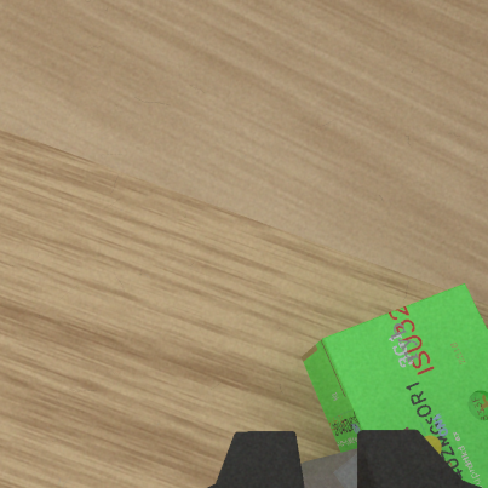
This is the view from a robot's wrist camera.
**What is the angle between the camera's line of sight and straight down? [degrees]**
19 deg

